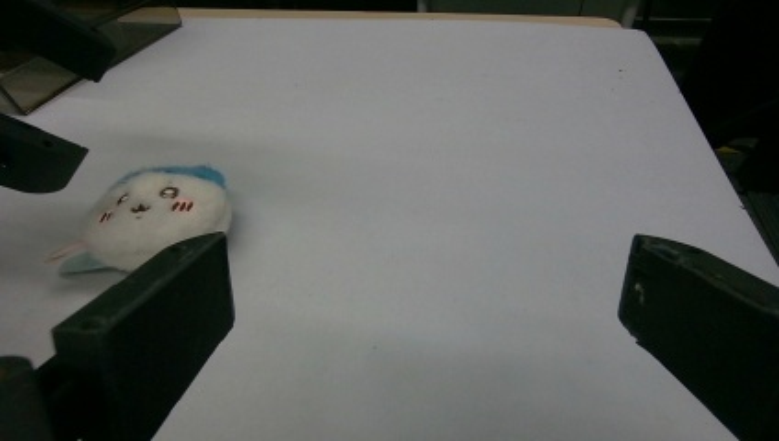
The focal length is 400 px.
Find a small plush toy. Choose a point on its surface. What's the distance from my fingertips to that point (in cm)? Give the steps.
Where the fingertips would meet: pixel (420, 250), depth ≈ 11.2 cm
Small plush toy: pixel (164, 206), depth ≈ 17.1 cm
Forward = object depth - fingertip depth = 17.1 - 11.2 = 5.9 cm
Right of the fingertips ≈ -10.5 cm
Down from the fingertips ≈ -1.5 cm
Total distance = √(forward² + right² + down²) = √(5.9² + (-10.5)² + (-1.5)²) = 12.1 cm
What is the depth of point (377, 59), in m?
0.346
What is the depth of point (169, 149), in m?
0.262
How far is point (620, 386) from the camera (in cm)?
13.8
